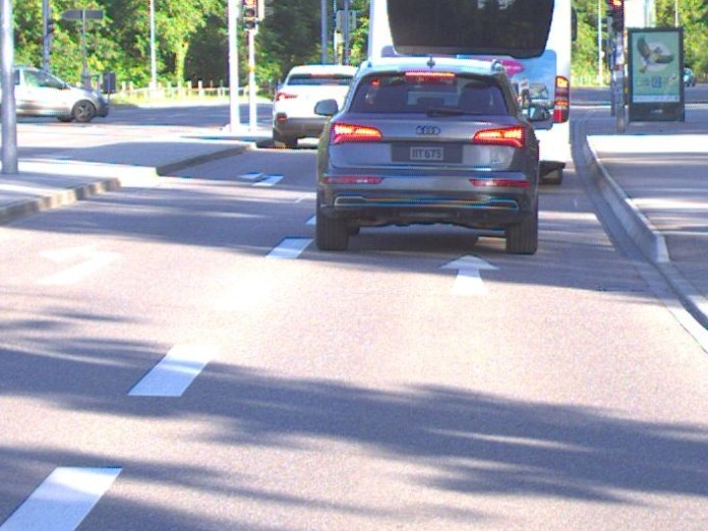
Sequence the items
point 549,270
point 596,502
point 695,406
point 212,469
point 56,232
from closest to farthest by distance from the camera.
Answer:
point 596,502 < point 212,469 < point 695,406 < point 549,270 < point 56,232

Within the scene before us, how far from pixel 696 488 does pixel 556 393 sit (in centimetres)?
405

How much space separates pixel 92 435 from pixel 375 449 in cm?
125

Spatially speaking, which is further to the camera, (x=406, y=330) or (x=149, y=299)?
(x=149, y=299)

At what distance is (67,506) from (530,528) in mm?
1676

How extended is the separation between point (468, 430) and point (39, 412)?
6.60 feet

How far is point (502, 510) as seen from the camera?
12.7 metres

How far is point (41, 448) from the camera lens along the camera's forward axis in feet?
47.5

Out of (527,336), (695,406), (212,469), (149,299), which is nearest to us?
(212,469)

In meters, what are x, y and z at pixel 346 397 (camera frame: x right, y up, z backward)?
(-0.04, -0.63, -16.89)

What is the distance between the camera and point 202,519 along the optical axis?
40.5 feet

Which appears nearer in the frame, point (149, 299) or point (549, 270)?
point (149, 299)

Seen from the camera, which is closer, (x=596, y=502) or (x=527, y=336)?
(x=596, y=502)

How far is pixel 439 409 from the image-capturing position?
54.0ft

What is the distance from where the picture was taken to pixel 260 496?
12.9 metres

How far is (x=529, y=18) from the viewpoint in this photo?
42.8 m

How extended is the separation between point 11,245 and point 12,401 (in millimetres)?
13250

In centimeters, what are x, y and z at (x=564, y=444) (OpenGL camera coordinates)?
(90, -76, -1495)

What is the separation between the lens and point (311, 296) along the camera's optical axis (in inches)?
954

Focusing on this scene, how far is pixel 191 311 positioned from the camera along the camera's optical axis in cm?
2264

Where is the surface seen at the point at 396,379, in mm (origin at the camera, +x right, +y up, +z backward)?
(220, -586, -18065)

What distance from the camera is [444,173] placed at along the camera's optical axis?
2844 cm

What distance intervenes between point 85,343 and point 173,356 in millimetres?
905
